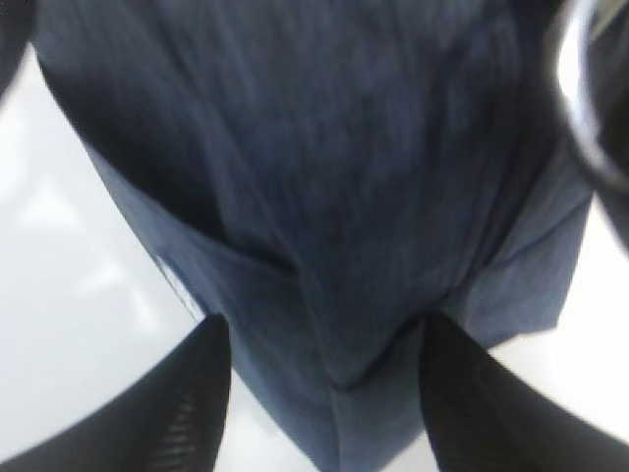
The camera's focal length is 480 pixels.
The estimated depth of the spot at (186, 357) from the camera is 3.7 in.
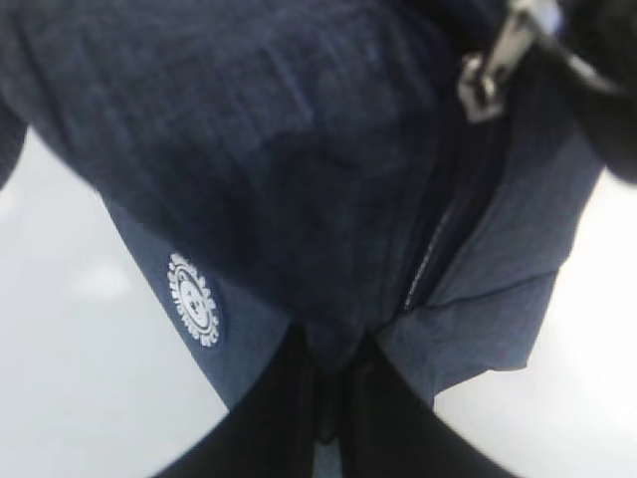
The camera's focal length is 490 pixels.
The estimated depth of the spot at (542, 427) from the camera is 8.9 in.
